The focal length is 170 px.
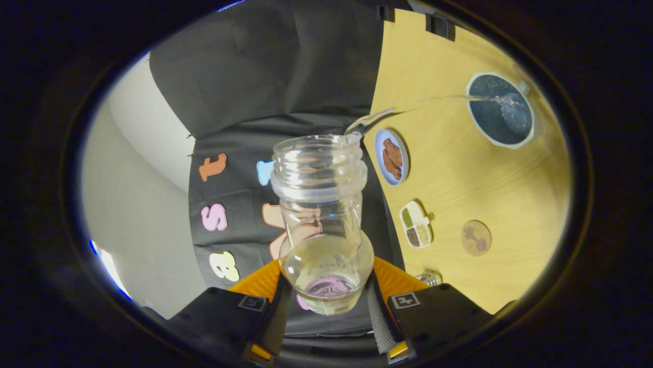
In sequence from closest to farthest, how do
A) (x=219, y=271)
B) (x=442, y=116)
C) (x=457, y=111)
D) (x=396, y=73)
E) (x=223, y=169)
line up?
(x=457, y=111)
(x=442, y=116)
(x=396, y=73)
(x=219, y=271)
(x=223, y=169)

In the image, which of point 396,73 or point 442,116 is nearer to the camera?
point 442,116

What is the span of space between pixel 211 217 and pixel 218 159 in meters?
0.53

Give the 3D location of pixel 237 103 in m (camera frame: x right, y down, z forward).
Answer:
(-0.687, -0.729, 0.922)

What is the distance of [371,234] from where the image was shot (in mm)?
757

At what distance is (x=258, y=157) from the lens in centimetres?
100.0

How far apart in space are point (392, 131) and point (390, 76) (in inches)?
8.78

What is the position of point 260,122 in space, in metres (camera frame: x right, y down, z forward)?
(-0.517, -0.568, 1.059)

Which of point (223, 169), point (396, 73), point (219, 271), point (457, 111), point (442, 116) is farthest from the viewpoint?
point (223, 169)

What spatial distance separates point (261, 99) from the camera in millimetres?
922

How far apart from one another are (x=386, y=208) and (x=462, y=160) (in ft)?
1.84

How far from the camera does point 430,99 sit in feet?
0.92

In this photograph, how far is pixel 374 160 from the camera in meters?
0.73

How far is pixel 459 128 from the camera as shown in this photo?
0.23m

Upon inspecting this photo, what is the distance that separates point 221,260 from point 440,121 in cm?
127.2

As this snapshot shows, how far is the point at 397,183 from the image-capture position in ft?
1.70

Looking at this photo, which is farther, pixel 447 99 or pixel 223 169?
pixel 223 169

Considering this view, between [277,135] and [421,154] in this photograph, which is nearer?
[421,154]

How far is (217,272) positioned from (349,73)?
1.66 metres

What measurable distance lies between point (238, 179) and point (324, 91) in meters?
0.85

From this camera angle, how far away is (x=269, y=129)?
3.445 feet

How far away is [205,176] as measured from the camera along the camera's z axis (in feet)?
3.42

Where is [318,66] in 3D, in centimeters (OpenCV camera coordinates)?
(-7.4, -82.6, 70.6)
